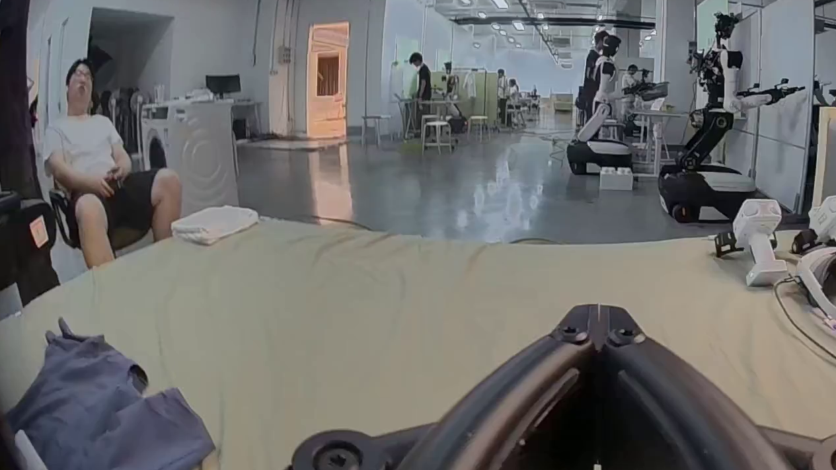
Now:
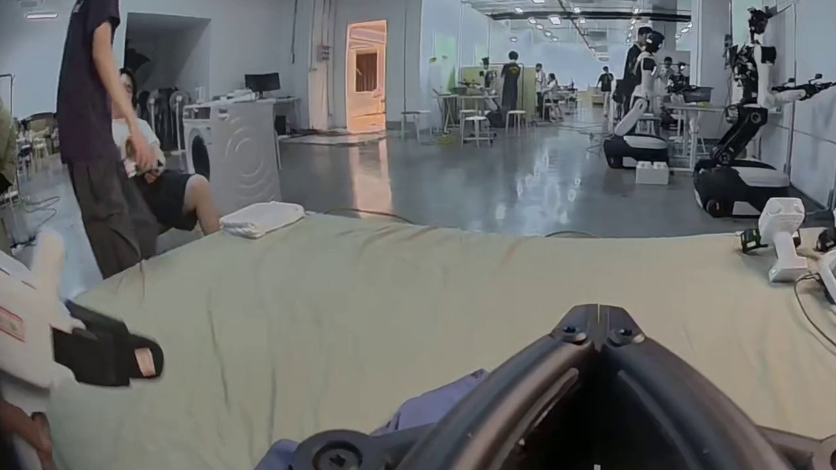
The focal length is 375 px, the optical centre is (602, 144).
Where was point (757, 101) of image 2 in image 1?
[723, 106]
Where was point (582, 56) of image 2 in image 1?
[545, 62]
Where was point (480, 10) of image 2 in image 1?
[444, 14]
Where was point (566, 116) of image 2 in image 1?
[529, 122]
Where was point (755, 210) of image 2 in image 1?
[722, 215]
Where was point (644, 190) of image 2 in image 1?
[608, 196]
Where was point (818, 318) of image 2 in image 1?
[802, 321]
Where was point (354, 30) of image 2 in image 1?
[317, 32]
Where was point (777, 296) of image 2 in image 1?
[757, 300]
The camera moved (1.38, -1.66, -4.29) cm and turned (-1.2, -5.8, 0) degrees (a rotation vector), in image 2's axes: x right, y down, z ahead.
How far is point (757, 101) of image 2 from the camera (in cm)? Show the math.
Match in image 1: (723, 106)
Lens distortion: too large to triangulate
Estimated depth ~ 254.5 cm
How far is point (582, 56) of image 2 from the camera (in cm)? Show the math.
Match in image 1: (545, 62)
Lens distortion: small
Without the rotation = (545, 62) rotated by (1.2, 5.8, 0) degrees = (583, 55)
Disparity in x = 583 - 582 = 1 px, too small to triangulate
Estimated depth ~ 720.8 cm
